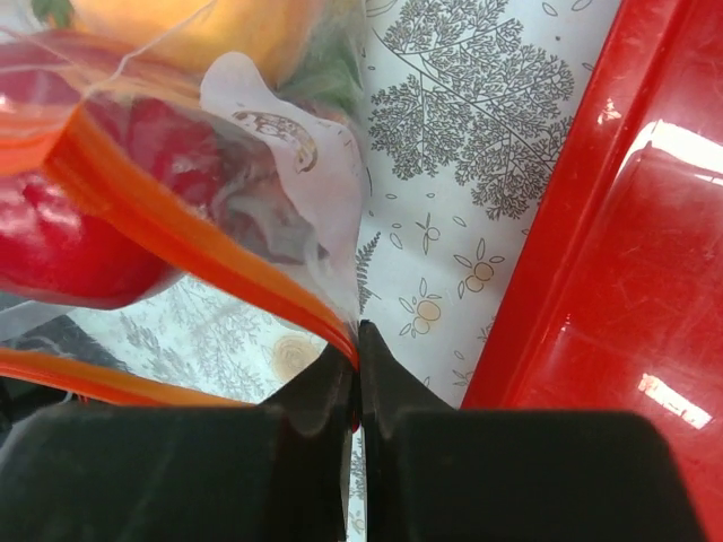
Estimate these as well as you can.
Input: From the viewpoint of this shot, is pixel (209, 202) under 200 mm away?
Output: Yes.
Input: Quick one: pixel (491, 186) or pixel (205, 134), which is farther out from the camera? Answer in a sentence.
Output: Pixel (491, 186) is more distant.
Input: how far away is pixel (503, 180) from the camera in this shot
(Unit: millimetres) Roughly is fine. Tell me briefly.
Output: Approximately 207 mm.
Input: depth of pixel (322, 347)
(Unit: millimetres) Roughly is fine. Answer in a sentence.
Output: The camera is 117 mm from pixel (322, 347).
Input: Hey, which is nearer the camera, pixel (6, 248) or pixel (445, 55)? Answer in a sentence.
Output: Pixel (6, 248) is nearer the lens.
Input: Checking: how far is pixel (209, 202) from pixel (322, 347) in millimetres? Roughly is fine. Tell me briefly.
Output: About 48 mm apart.
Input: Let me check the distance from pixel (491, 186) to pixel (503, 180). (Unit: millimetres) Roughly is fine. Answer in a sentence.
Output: My estimate is 6 mm.
